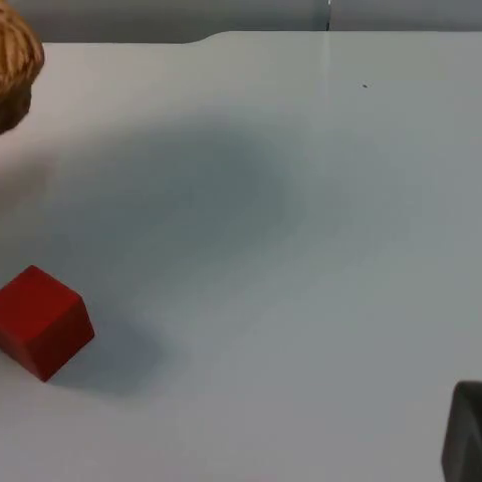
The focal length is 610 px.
<question>To grasp the cube seen at [35, 319], what opening width is needed?</question>
<answer>6.7 centimeters</answer>
